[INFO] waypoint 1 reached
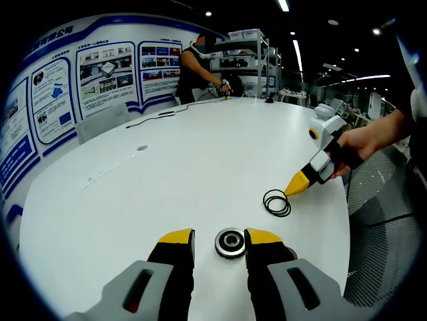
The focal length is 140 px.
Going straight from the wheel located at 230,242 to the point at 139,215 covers 0.163 m.
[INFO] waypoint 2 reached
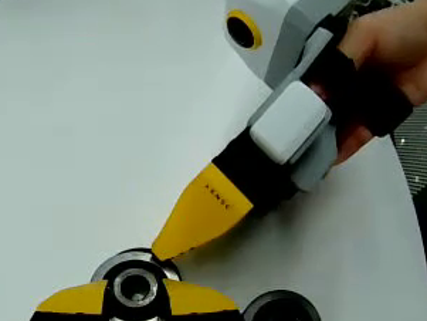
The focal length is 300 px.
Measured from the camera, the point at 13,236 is 0.142 m away.
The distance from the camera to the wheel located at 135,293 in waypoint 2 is 0.124 m.
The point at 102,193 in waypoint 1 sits 0.247 m from the camera.
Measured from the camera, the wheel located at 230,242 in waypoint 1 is 0.155 m away.
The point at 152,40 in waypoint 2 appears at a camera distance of 0.396 m.
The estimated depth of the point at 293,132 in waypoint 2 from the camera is 0.114 m.
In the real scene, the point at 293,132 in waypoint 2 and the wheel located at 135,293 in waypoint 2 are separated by 0.096 m, point to point.
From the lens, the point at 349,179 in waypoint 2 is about 0.230 m away.
